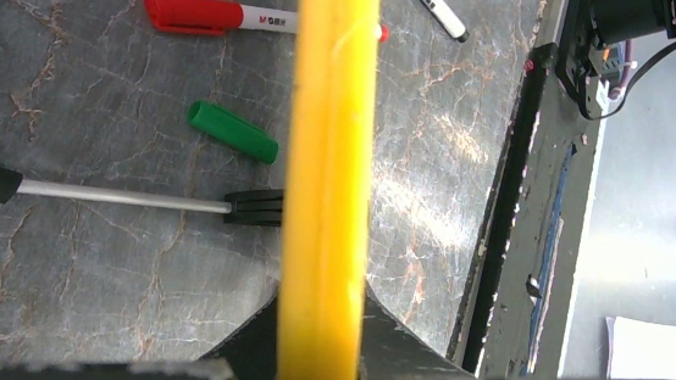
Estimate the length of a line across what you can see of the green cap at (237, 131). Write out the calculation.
Physical size ≈ 4.5 cm
Edges: (191, 108), (278, 153)
Apparent size = sqrt((278 - 191)^2 + (153 - 108)^2) = 98 px
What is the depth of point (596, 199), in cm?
51.9
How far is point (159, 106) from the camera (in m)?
0.211
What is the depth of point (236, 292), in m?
0.231
